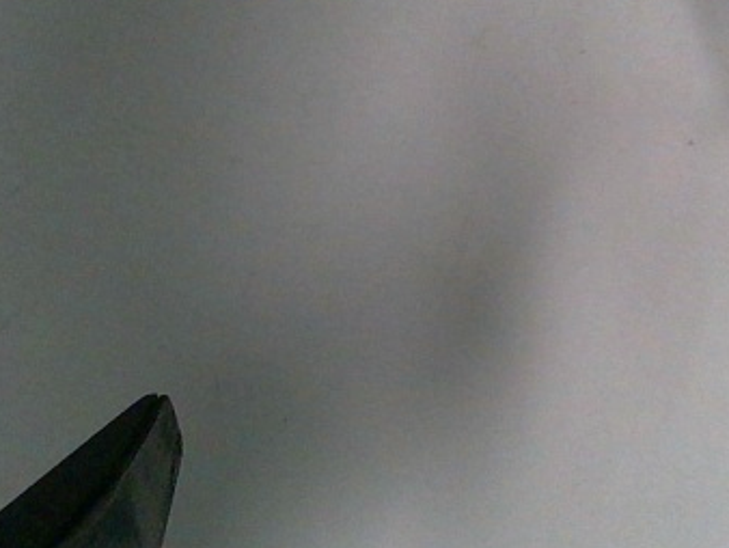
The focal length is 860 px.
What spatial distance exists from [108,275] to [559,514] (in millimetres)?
205

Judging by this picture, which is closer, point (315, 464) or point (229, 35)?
point (229, 35)

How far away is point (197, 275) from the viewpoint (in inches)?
5.89

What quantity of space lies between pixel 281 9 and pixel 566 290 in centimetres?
14.3

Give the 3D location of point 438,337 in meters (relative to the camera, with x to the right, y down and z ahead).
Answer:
(0.019, 0.015, 0.212)

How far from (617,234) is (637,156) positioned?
27mm

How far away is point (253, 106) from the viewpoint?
15.1 centimetres

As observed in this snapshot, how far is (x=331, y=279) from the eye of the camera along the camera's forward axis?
17.7 centimetres

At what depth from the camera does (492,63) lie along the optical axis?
0.667 ft

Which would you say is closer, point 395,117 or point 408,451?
point 395,117

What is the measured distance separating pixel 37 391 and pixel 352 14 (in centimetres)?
8.7

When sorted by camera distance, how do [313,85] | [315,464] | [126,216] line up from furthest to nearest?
1. [315,464]
2. [313,85]
3. [126,216]

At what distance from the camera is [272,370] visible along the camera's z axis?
16.9 centimetres

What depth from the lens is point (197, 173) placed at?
14.5 centimetres

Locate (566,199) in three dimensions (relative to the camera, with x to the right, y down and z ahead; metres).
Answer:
(0.059, -0.022, 0.247)

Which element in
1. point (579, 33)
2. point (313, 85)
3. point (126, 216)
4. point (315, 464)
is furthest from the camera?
point (579, 33)

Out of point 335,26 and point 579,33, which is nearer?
point 335,26

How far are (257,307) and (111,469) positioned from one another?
0.248ft

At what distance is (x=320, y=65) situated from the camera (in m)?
0.160

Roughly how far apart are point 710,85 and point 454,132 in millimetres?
167

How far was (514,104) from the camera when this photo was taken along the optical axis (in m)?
0.214

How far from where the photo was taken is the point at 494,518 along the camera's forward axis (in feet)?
0.842

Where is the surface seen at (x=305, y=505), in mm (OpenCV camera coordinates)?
(-12, 49, 187)
